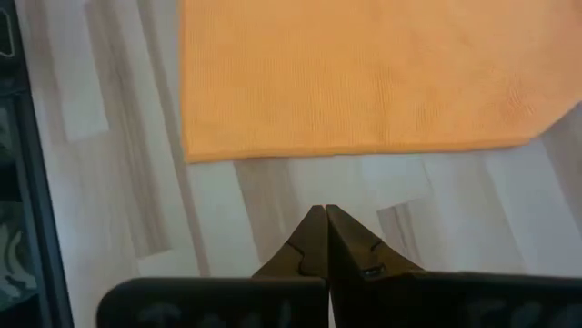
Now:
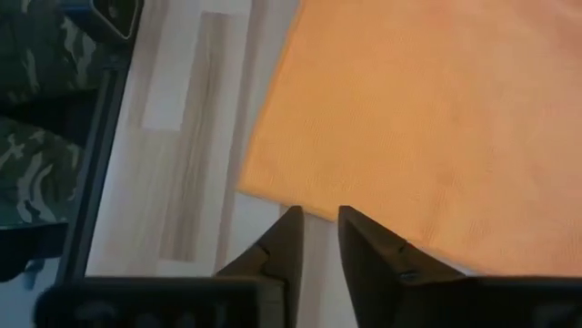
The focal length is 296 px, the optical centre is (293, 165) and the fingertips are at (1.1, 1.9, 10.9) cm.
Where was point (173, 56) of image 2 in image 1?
[71, 58]
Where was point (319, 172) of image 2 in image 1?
[259, 115]
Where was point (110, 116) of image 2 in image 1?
[31, 145]
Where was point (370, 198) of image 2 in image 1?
[317, 120]
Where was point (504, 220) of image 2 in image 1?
[449, 93]
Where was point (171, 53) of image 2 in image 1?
[68, 56]
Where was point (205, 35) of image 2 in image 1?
[99, 30]
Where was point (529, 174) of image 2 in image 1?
[460, 41]
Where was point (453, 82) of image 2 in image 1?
out of view
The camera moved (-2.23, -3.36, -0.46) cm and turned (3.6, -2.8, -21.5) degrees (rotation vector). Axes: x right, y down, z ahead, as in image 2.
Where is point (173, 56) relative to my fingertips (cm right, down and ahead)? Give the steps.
In image 1: (71, 58)
Lens distortion: small
Without the rotation = (71, 58) rotated by (-3.6, 2.8, 21.5) degrees = (146, 15)
Parallax in y = 15 - 56 = -41 px
Pixels from centre = 15 - 165 = -150 px
Depth = (focal length · move down - pixels from centre · move ahead) / parallax = (296 · (-3.36) - (-150) · (-0.46)) / (-41) = (-994.56 - 69) / (-41) = -1063.56 / (-41) = 25.9 cm
Right of the camera = (x - centre x) · depth / focal length = (173 - 293) · 25.9 / 296 = -10.5 cm
Down from the camera = (y - centre y) · depth / focal length = (56 - 165) · 25.9 / 296 = -9.5 cm
From the fingertips = (right, down, depth) - fingertips = (-10.5, -9.5, 25.9) - (1.1, 1.9, 10.9) = (-11.6, -11.4, 15.0) cm
Would closing now pinch that exact spot? no
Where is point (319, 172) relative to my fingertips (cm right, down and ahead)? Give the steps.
In image 1: (259, 115)
Lens distortion: small
Without the rotation = (259, 115) rotated by (-3.6, 2.8, 21.5) degrees = (290, 127)
Parallax in y = 127 - 172 = -45 px
Pixels from centre = 127 - 165 = -38 px
Depth = (focal length · move down - pixels from centre · move ahead) / parallax = (296 · (-3.36) - (-38) · (-0.46)) / (-45) = (-994.56 - 17.48) / (-45) = -1012.04 / (-45) = 22.5 cm
Right of the camera = (x - centre x) · depth / focal length = (319 - 293) · 22.5 / 296 = 2.0 cm
Down from the camera = (y - centre y) · depth / focal length = (172 - 165) · 22.5 / 296 = 0.5 cm
From the fingertips = (right, down, depth) - fingertips = (2.0, 0.5, 22.5) - (1.1, 1.9, 10.9) = (0.9, -1.4, 11.6) cm
Would closing now pinch that exact spot? no
